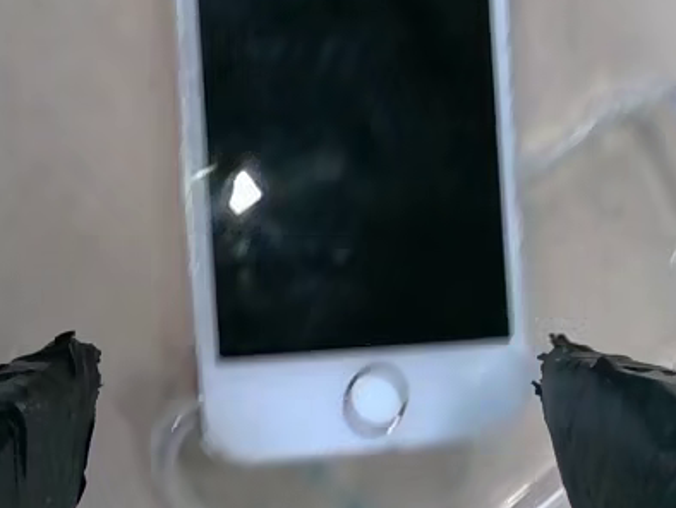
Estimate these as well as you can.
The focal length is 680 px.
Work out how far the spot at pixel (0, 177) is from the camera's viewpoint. The depth is 0.108 metres.
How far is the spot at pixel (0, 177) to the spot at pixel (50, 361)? Looks like 0.040 metres.
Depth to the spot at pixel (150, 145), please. 0.117 metres.
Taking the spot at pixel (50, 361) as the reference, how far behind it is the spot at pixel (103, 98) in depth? Estimated 0.029 metres.
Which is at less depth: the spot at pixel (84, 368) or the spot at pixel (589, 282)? Pretty sure it's the spot at pixel (84, 368).
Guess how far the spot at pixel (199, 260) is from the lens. Around 0.104 metres.
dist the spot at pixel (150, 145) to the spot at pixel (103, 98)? roughly 0.011 metres
